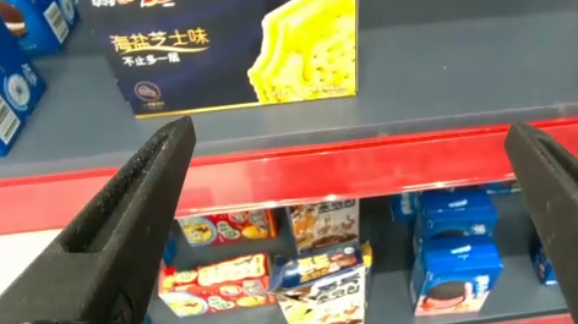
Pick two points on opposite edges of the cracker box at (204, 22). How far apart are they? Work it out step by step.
Physical size: about 13.7 cm
Endpoints: (95, 33), (355, 9)
Apparent size = sqrt((355 - 95)^2 + (33 - 9)^2) = 261 px
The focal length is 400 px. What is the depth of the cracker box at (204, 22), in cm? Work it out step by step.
Depth = focal length * physical size / apparent size = 400 * 13.7 / 261 = 21.0 cm
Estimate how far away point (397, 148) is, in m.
0.224
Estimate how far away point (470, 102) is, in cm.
25.8
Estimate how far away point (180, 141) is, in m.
0.111
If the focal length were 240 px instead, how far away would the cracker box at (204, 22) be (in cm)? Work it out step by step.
Depth = focal length * physical size / apparent size = 240 * 13.7 / 261 = 12.6 cm
